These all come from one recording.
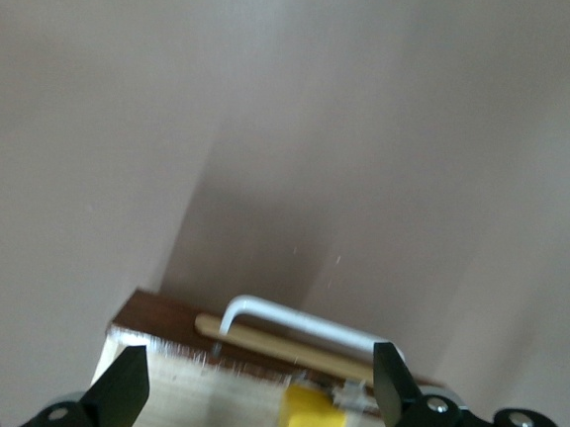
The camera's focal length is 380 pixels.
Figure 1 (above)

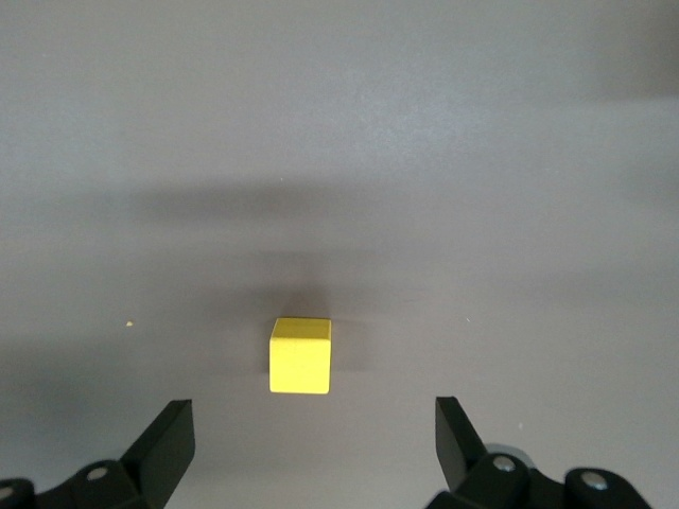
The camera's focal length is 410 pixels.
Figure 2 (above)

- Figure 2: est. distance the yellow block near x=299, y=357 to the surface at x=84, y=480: 23.5 cm.
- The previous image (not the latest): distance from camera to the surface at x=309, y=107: 42.2 cm.
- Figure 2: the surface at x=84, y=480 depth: 10.0 cm.
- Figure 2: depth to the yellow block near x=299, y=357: 33.1 cm.
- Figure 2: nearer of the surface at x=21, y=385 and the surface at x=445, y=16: The surface at x=445, y=16.
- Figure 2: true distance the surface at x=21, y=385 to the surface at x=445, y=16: 50.2 cm.
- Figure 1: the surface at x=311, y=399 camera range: 33.2 cm.
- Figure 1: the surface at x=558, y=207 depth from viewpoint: 47.5 cm.
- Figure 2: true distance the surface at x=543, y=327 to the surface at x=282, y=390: 24.2 cm.
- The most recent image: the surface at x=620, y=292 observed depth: 36.8 cm.
